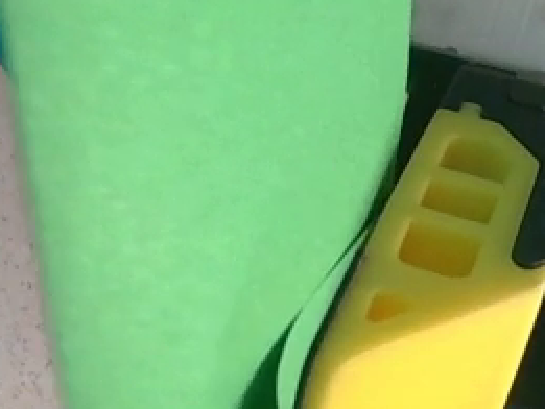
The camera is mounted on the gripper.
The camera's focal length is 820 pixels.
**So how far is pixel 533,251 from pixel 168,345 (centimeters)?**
6.8 cm.

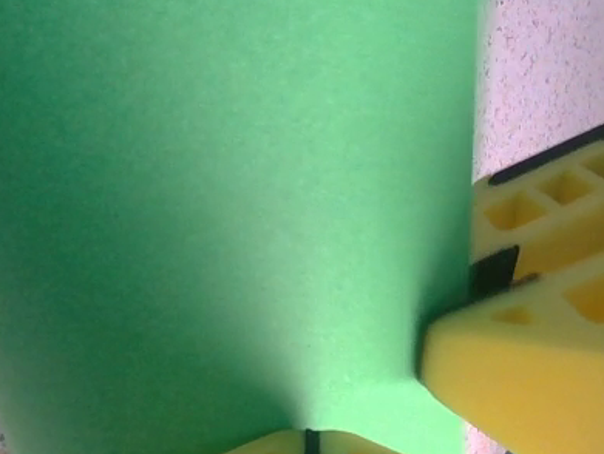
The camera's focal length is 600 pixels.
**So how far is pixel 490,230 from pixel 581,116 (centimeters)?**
36.1 cm.

